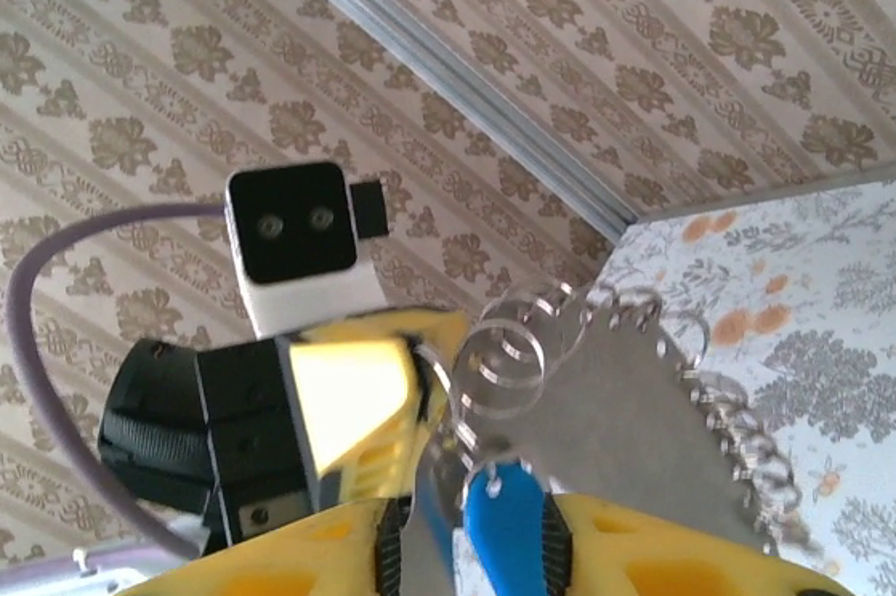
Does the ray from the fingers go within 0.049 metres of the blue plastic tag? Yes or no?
yes

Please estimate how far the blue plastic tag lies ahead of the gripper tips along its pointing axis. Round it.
0.03 metres

